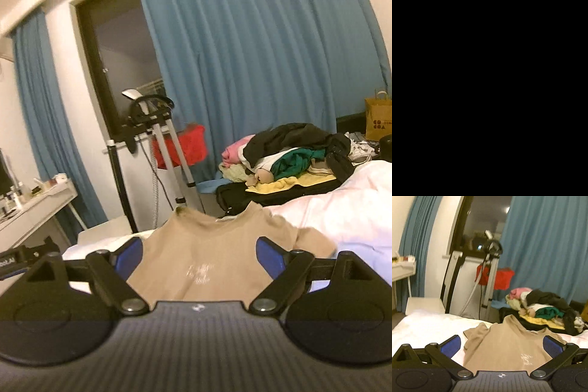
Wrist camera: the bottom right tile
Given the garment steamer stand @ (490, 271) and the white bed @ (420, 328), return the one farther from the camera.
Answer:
The garment steamer stand
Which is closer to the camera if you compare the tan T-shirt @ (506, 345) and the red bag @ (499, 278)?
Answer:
The tan T-shirt
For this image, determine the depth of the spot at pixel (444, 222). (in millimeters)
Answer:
1455 millimeters
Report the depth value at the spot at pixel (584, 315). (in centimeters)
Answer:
137.9 centimeters
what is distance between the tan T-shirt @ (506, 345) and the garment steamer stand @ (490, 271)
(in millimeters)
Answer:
691 millimeters
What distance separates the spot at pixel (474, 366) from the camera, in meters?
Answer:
0.332 meters
